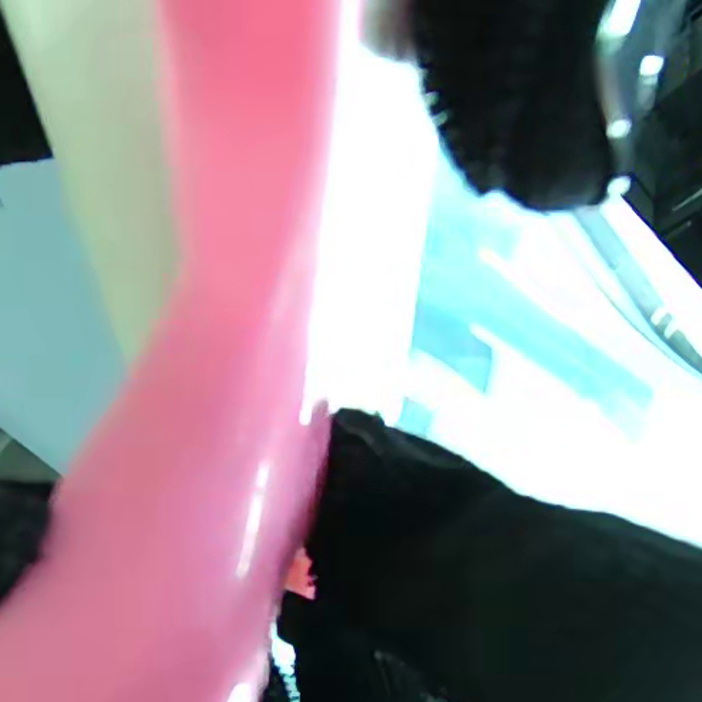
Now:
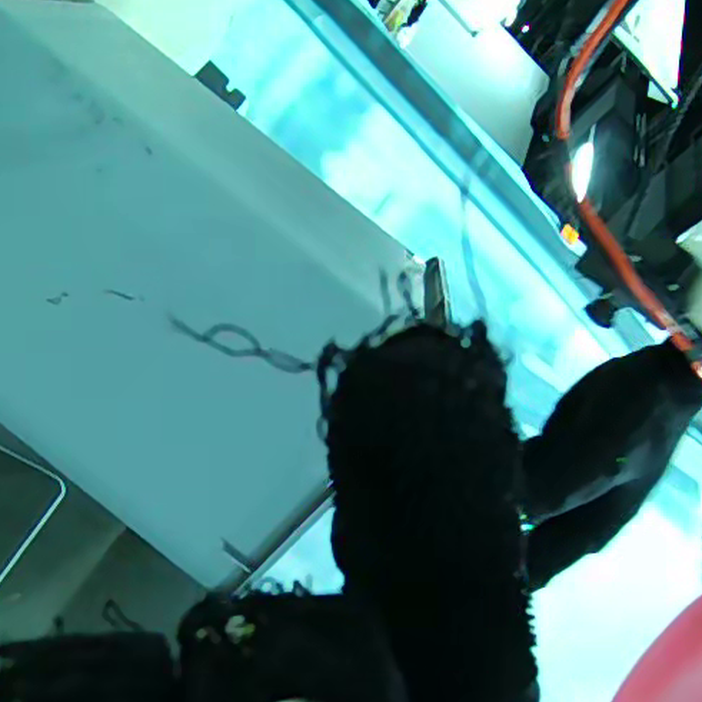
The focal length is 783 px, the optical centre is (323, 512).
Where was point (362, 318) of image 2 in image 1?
hidden
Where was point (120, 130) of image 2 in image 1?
out of view
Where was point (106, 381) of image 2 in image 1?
out of view
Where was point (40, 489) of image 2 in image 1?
out of view
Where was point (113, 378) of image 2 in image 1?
out of view
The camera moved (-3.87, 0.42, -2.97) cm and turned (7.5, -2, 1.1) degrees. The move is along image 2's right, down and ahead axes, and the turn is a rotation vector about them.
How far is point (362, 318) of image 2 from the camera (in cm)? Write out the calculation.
In image 1: hidden, so can't triangulate
Depth by eye ≈ 32.9 cm
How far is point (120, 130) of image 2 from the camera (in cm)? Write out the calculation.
In image 1: out of view, so can't triangulate
Depth by eye ≈ 30.6 cm
